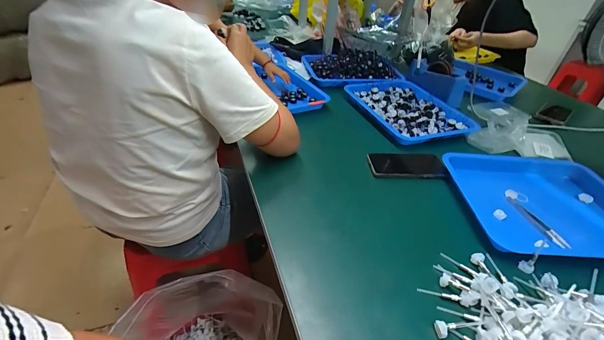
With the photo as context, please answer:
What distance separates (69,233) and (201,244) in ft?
3.406

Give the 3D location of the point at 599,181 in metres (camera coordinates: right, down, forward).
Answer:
(0.599, 0.023, 0.575)

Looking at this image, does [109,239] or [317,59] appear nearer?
[317,59]

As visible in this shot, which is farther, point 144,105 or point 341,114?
point 341,114

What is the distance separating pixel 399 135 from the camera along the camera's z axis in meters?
0.711

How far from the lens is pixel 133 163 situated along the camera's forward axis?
0.471m

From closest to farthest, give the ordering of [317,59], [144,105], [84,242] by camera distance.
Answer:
[144,105] → [317,59] → [84,242]

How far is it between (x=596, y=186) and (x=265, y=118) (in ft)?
2.216

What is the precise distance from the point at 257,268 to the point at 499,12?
62.75 inches

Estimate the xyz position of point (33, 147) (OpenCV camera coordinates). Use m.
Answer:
(-1.574, -0.131, 1.675)

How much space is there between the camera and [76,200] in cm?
57.9

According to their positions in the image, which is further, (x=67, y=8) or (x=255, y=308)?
(x=255, y=308)

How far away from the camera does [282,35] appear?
1273 mm

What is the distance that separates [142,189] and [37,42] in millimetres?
271

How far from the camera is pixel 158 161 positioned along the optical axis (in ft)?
1.576

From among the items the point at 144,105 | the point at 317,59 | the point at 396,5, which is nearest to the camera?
the point at 144,105

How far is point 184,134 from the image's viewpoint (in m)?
0.487

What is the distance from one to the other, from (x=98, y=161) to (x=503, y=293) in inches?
25.37

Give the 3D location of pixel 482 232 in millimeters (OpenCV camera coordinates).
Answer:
(320, 111, 504)

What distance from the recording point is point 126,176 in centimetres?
48.3

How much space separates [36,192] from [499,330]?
2.017 meters

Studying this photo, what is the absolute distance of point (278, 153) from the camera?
1.966 ft

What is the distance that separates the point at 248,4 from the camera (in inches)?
64.37
